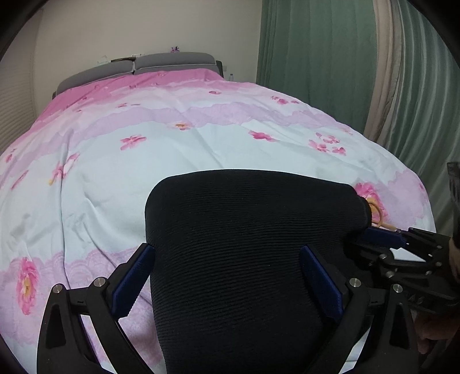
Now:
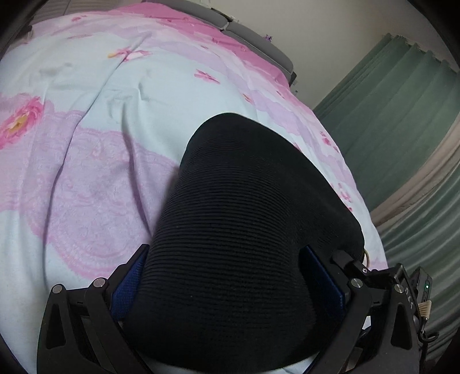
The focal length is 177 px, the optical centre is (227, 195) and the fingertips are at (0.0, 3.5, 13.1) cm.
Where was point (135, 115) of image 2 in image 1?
[97, 227]
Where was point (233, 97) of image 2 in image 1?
[164, 140]
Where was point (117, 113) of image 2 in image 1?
[84, 234]
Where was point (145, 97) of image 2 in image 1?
[95, 203]
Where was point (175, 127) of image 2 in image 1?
[131, 216]
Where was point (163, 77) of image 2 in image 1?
[97, 173]
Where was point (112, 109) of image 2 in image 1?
[79, 234]
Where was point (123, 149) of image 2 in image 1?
[106, 263]
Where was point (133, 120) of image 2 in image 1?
[97, 234]
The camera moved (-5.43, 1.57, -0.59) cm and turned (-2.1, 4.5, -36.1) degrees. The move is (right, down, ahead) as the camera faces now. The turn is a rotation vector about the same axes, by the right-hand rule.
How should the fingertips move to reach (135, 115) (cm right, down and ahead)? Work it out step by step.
In image 1: (97, 227)
Lens distortion: too large to triangulate
Estimated depth ≈ 15.0 cm
Right of the camera ≈ -9.3 cm
Down from the camera ≈ -8.1 cm
Offset = (right, down, depth) - fingertips = (-9.3, -8.1, 15.0) - (0.0, 3.5, 13.1) = (-9.3, -11.6, 1.9) cm
Would the fingertips close on that exact spot? no
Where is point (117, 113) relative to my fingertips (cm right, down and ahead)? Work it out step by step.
In image 1: (84, 234)
Lens distortion: too large to triangulate
Estimated depth ≈ 14.2 cm
Right of the camera ≈ -11.4 cm
Down from the camera ≈ -8.5 cm
Offset = (right, down, depth) - fingertips = (-11.4, -8.5, 14.2) - (0.0, 3.5, 13.1) = (-11.4, -12.0, 1.1) cm
Would the fingertips close on that exact spot? no
